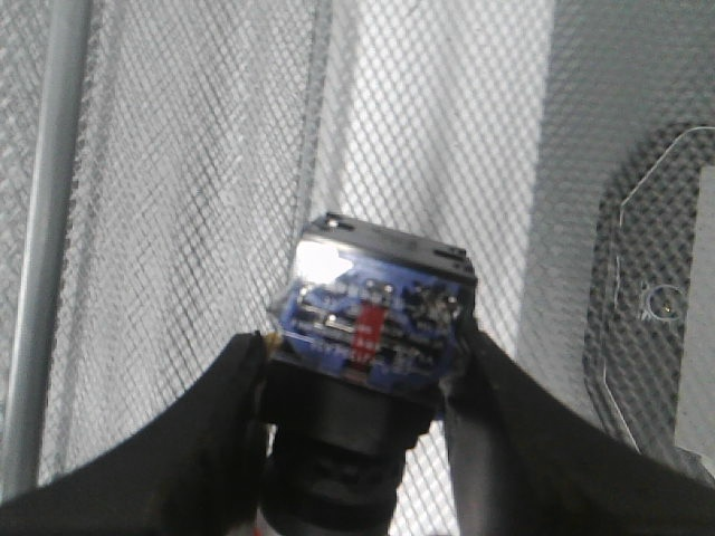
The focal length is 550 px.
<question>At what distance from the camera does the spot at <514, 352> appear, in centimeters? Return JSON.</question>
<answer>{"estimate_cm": 24.3}</answer>
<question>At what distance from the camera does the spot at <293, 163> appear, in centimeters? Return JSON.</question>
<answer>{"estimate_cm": 26.0}</answer>
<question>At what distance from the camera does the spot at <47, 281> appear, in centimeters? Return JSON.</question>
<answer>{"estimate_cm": 12.6}</answer>
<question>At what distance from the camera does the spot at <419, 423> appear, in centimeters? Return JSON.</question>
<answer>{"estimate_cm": 11.0}</answer>
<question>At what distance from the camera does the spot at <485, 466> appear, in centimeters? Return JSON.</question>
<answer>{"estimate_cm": 8.8}</answer>
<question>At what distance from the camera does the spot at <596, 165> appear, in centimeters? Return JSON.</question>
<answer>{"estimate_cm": 24.0}</answer>
